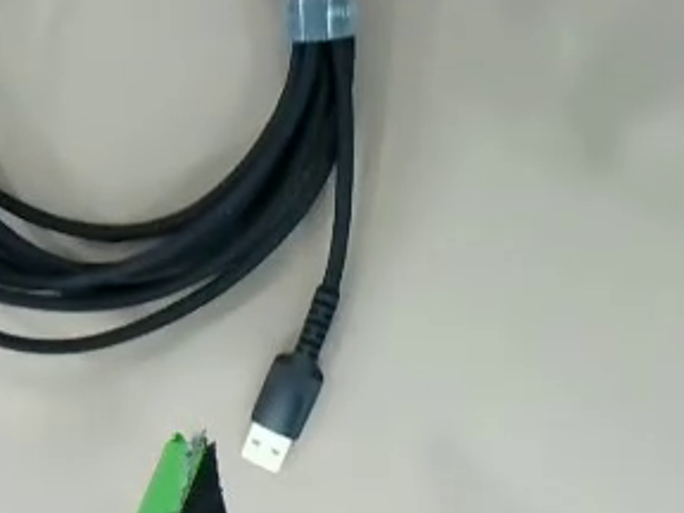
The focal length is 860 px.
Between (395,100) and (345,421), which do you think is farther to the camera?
(345,421)

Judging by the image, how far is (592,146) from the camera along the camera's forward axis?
206 millimetres

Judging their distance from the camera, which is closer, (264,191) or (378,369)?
(264,191)

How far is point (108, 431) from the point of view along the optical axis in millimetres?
244

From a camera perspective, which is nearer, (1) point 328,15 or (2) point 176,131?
(1) point 328,15

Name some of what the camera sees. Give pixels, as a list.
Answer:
- shiny tape band (319, 13)
- coiled cable (60, 46)

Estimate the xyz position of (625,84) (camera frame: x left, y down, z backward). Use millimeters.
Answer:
(-69, -42, -201)

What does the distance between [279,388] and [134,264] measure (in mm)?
50

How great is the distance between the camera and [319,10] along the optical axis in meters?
0.189

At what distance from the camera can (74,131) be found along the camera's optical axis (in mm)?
218

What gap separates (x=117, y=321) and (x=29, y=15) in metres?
0.085

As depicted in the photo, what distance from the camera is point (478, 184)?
0.212 metres

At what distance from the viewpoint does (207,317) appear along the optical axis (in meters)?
0.230

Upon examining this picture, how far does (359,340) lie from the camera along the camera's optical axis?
228 millimetres

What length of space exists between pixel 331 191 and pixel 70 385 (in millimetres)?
97

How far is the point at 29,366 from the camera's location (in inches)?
9.47

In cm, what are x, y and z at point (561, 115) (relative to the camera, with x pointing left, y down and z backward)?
(-5.4, -3.5, -20.5)

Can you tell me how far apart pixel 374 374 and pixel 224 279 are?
48mm
